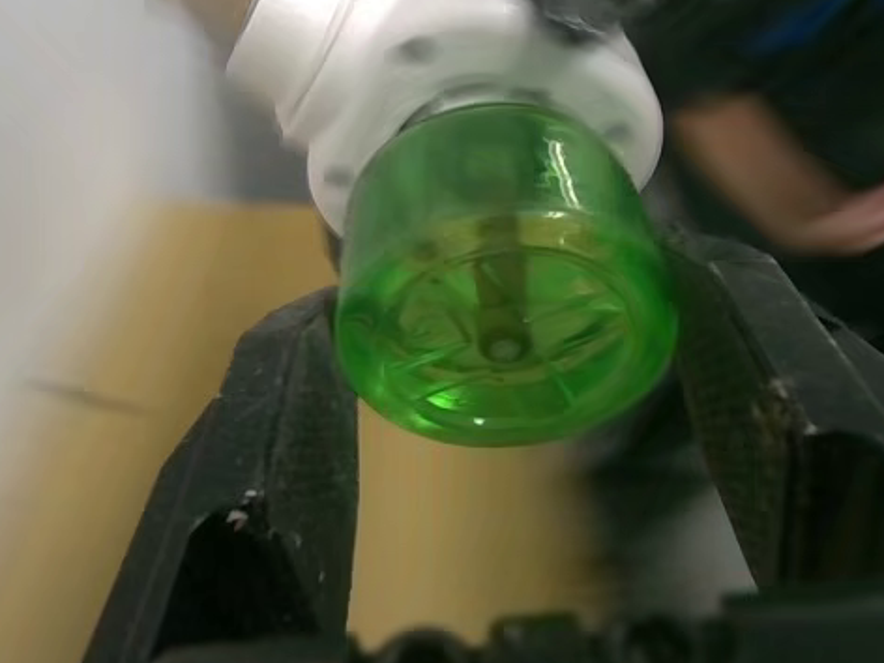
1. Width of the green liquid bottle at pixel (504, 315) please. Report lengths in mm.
40 mm
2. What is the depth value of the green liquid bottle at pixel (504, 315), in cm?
9 cm
